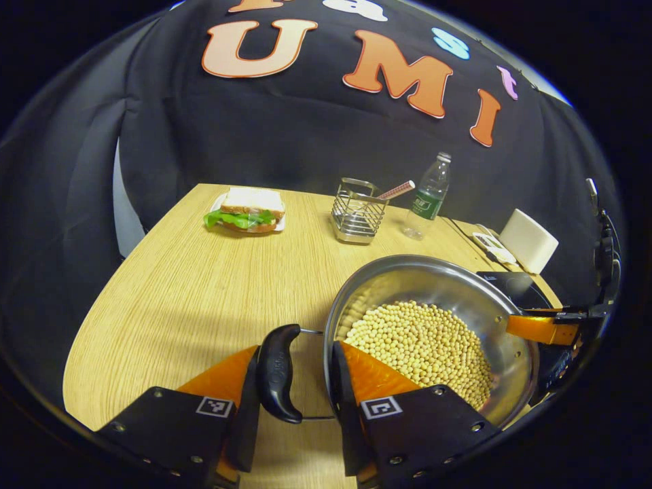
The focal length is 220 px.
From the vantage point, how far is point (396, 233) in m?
0.496

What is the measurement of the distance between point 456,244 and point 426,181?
24.9cm

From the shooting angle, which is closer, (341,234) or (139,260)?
(139,260)

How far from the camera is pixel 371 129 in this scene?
0.559m

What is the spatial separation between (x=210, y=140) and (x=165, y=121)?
0.191m

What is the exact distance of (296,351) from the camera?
0.591ft

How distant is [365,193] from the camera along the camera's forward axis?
40.6 centimetres

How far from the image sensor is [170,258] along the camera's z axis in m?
0.234

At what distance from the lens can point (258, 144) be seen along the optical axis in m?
0.556

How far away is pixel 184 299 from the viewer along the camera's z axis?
191 millimetres

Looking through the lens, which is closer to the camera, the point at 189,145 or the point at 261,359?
the point at 261,359

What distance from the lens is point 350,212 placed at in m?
0.387

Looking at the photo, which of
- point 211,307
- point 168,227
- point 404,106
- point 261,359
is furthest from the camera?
point 404,106

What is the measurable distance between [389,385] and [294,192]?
563mm

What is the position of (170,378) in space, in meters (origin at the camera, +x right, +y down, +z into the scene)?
(-0.124, 0.129, 0.111)

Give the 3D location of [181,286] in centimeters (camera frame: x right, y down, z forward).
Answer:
(-16.2, 5.6, 20.3)

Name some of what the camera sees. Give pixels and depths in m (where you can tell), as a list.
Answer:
- wire-mesh metal holder (358, 212)
- white plate (280, 225): 0.360 m

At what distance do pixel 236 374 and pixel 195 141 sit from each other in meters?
0.705
